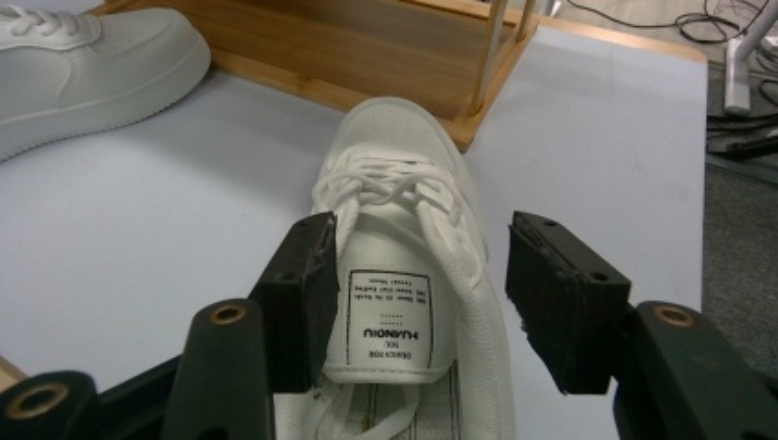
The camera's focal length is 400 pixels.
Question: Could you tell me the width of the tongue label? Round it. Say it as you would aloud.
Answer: Three centimetres

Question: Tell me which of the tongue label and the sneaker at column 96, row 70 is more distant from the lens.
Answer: The sneaker

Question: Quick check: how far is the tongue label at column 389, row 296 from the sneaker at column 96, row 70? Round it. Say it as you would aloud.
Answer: Thirty-one centimetres

